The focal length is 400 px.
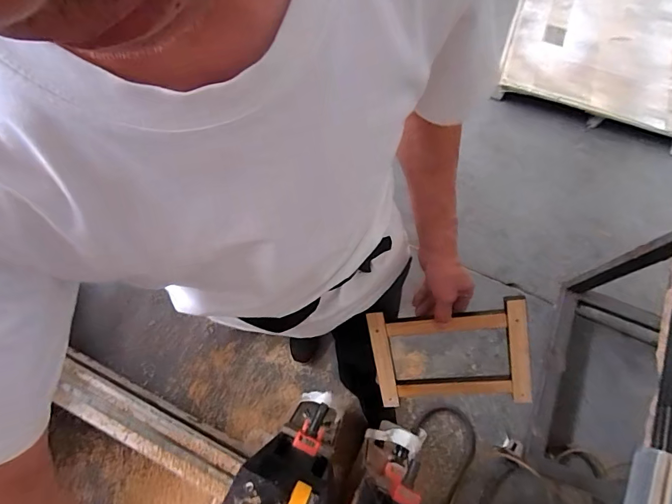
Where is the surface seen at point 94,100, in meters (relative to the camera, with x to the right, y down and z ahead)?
(-0.103, -0.065, 0.172)

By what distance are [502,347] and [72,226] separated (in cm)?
160.9

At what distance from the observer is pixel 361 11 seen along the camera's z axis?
0.211 metres

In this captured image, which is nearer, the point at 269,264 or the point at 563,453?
the point at 269,264

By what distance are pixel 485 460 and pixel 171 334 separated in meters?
1.210

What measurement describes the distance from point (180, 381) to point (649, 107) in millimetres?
2516

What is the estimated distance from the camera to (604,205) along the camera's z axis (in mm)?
1796

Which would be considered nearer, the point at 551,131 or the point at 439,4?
the point at 439,4

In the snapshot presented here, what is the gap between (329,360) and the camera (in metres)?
1.460

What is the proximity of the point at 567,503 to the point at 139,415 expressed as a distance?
4.594 ft

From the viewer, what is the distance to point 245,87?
186mm

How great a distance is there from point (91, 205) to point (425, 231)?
0.442m

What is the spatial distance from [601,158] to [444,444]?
150.7 centimetres

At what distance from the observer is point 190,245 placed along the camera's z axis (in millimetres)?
261

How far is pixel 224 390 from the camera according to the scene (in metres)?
1.432

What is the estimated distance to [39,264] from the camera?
0.237 m

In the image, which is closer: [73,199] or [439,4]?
[73,199]

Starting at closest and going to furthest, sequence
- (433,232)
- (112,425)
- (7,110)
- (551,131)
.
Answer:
(7,110) < (433,232) < (112,425) < (551,131)

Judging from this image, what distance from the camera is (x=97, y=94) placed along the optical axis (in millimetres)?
170

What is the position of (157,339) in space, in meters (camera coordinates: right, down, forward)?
(-0.668, 0.328, 1.503)

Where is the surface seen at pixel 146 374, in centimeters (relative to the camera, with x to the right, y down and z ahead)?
(-68.0, 44.1, 144.4)

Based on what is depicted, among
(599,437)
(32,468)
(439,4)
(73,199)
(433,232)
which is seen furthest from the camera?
(599,437)

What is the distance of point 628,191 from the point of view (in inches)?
71.63
